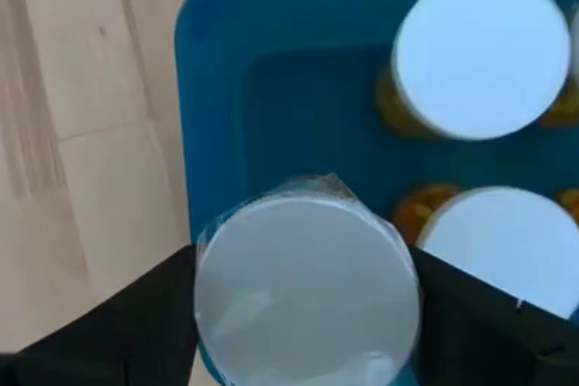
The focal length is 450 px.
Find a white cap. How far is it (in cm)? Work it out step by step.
Location: (481, 46)
Endpoints: (396, 83), (565, 26)
Span in pixels = sqrt((565 - 396)**2 + (83 - 26)**2) = 178 px
True span ~ 4.5 cm
Depth = focal length * true span / span in pixels = 450 * 4.5 / 178 = 11.4 cm
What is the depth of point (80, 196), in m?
0.20
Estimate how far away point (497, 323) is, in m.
0.07
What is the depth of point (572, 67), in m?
0.12
